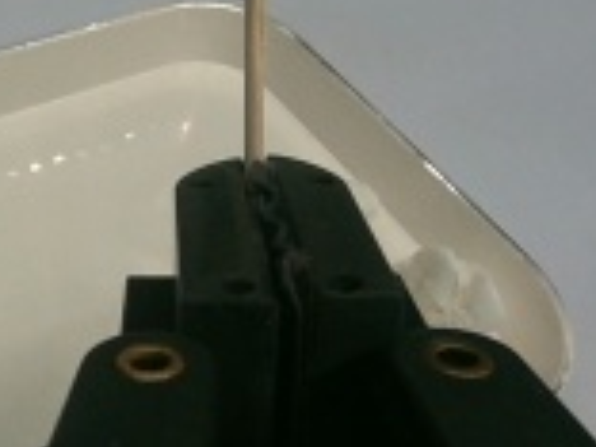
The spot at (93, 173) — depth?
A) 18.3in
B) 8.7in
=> B
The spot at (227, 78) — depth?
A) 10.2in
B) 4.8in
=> A
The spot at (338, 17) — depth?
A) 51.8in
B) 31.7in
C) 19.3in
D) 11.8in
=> D
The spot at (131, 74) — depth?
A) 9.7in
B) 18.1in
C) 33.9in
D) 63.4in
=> A
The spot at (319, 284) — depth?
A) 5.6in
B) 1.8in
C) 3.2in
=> C
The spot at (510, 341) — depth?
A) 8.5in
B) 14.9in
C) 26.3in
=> A
